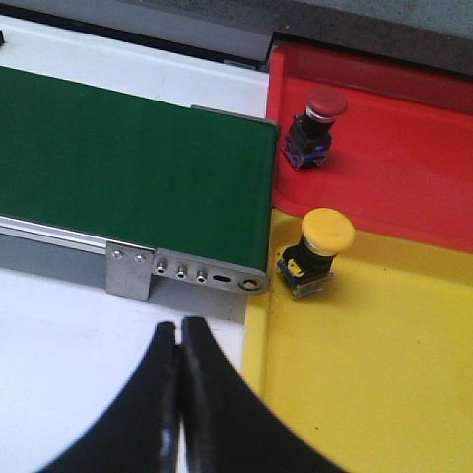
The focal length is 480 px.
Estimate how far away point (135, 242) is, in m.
0.329
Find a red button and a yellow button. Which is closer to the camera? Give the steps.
Red button: at (326, 101), depth ≈ 42.9 cm
Yellow button: at (326, 229), depth ≈ 34.4 cm
Depths: 34.4 < 42.9
Closer to the camera: yellow button
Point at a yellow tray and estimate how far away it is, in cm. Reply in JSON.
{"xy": [374, 365], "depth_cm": 36.7}
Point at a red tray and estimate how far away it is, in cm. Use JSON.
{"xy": [410, 168], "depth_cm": 50.2}
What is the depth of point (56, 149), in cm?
37.0
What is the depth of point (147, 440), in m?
0.067
